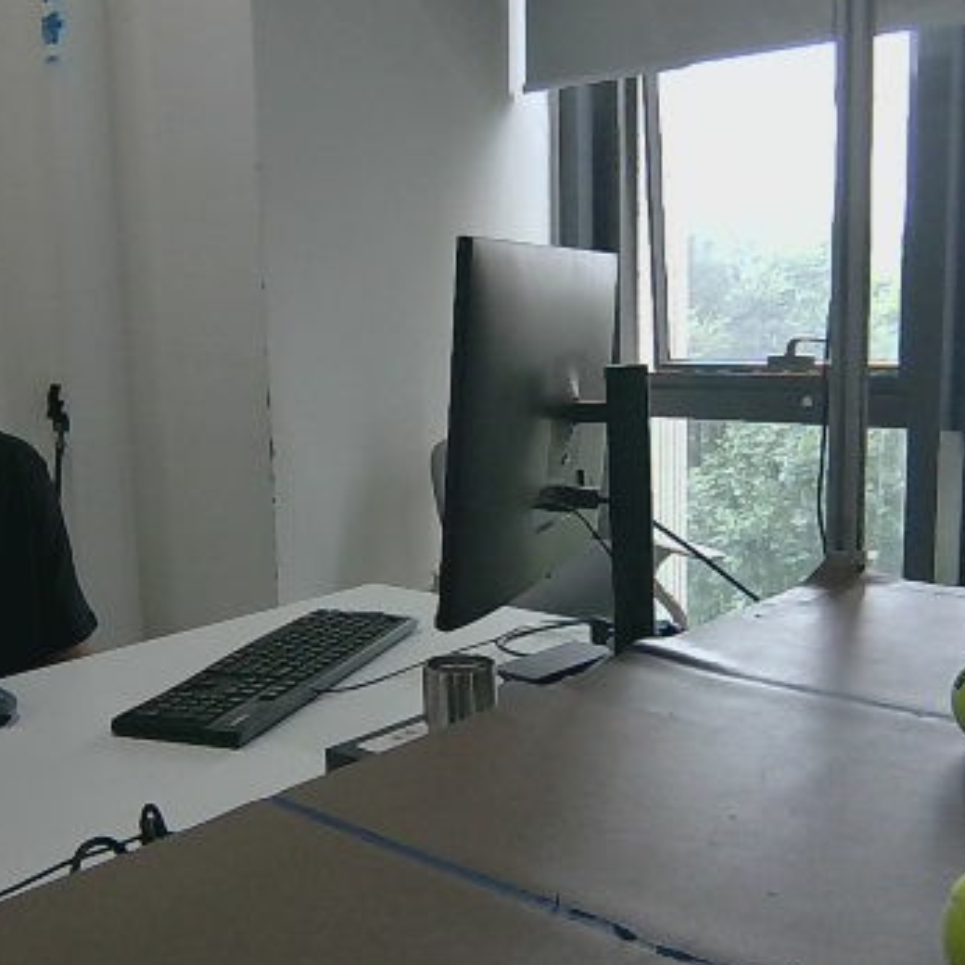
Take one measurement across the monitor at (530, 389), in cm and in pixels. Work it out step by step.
Real size: about 32.5 cm
Edges: (523, 601), (535, 246)
Size in pixels = sqrt((535 - 523)^2 + (601 - 246)^2) = 355 px
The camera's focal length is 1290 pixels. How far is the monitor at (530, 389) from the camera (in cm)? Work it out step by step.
Distance from the camera = focal length * real size / size in pixels = 1290 * 32.5 / 355 = 118.1 cm
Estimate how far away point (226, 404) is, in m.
2.531
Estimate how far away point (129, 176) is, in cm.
260.5
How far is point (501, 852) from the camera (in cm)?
71.1
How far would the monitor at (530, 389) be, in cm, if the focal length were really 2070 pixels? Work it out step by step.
Distance from the camera = focal length * real size / size in pixels = 2070 * 32.5 / 355 = 189.5 cm
